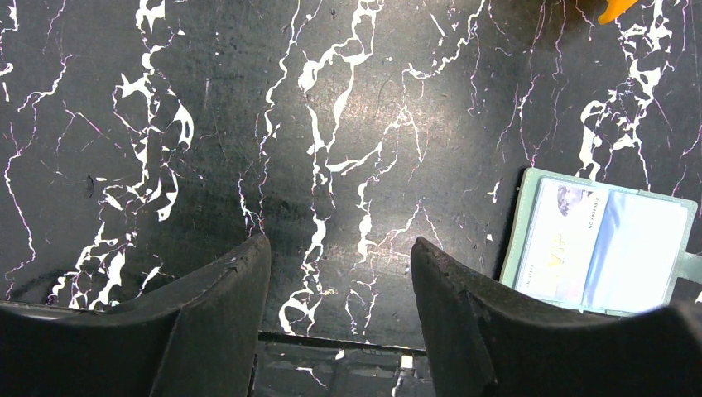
In this image, the depth of pixel (367, 241) is roughly 26.2 cm.
From the viewpoint of this photo, pixel (33, 298) is 23.8 cm away.
In this image, the depth of pixel (333, 365) is roughly 27.5 cm.
Relative to the camera, pixel (399, 34) sits at a depth of 24.6 cm.
When pixel (638, 160) and pixel (39, 246) are compared by distance to the camera, the closer is pixel (39, 246).
The Euclidean distance from pixel (399, 34) to pixel (39, 246) measures 28.1 cm.
